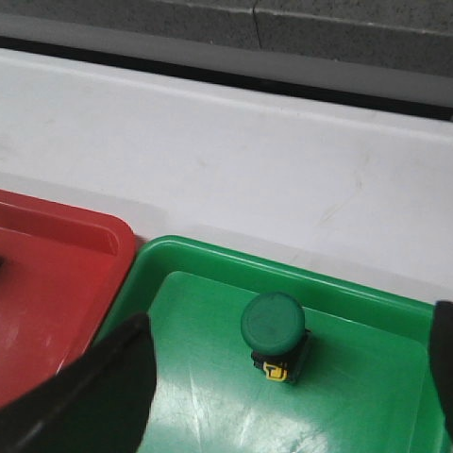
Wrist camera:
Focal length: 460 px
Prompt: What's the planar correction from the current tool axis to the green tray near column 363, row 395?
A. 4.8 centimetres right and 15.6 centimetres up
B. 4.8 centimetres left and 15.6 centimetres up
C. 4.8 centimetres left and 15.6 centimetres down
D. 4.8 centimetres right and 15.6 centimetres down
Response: D

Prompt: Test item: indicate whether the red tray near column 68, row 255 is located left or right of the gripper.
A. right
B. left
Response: B

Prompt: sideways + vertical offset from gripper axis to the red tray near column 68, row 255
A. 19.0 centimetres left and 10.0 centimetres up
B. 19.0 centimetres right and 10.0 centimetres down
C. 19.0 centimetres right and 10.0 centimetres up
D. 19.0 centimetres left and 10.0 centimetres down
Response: D

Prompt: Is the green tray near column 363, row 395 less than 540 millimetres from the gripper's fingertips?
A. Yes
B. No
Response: A

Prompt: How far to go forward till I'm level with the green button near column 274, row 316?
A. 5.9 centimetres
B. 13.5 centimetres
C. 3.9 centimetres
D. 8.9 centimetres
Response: B

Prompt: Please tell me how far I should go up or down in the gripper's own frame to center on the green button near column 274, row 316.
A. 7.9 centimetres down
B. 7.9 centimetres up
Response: A

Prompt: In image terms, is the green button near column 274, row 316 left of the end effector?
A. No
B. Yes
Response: B

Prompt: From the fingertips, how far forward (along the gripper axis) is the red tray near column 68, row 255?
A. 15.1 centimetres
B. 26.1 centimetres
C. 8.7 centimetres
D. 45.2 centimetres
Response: B

